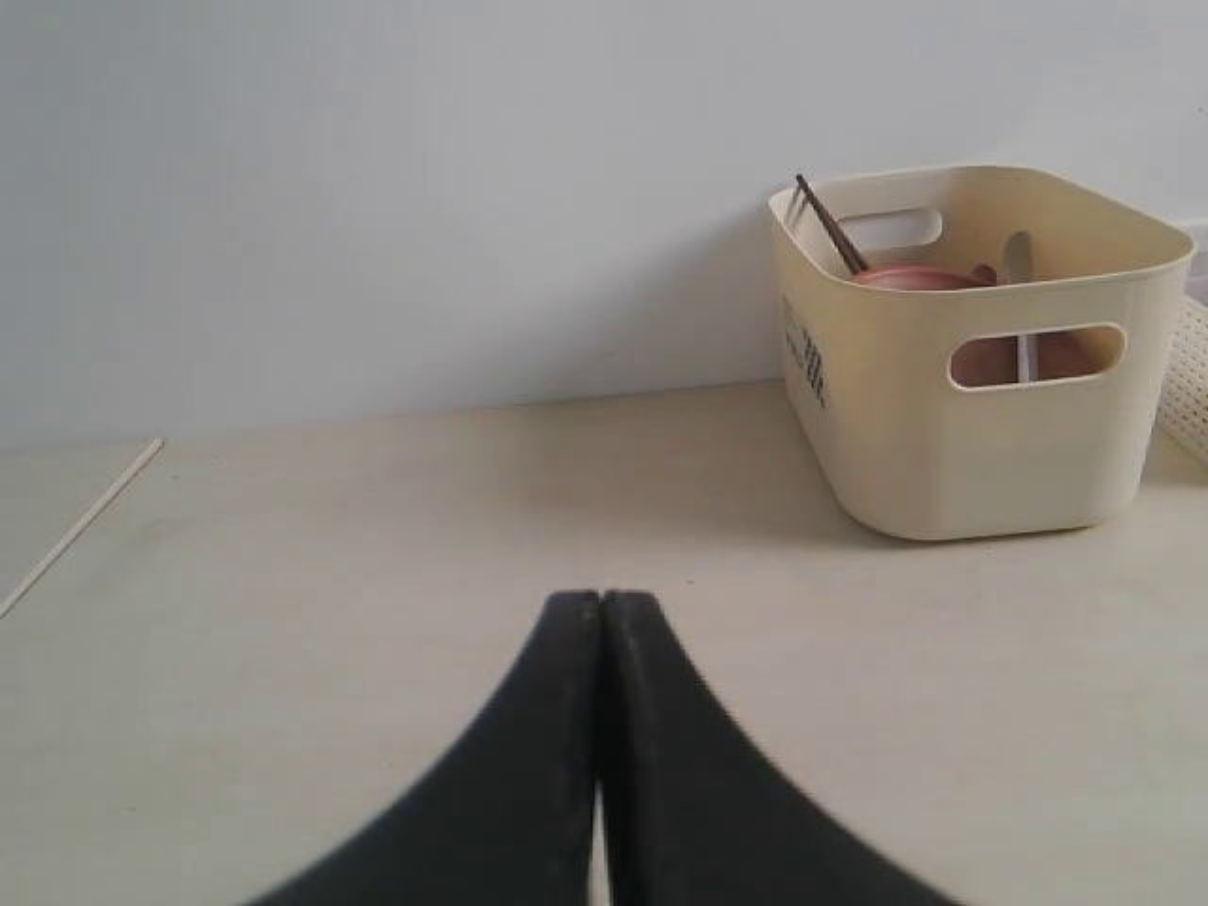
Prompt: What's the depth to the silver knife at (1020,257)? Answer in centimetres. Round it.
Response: 58

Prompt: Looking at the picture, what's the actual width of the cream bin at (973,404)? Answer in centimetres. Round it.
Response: 21

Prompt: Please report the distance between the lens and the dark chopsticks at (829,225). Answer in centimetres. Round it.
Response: 58

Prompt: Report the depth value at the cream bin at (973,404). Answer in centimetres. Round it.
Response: 43

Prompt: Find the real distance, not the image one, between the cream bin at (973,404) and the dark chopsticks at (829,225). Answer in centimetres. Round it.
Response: 19

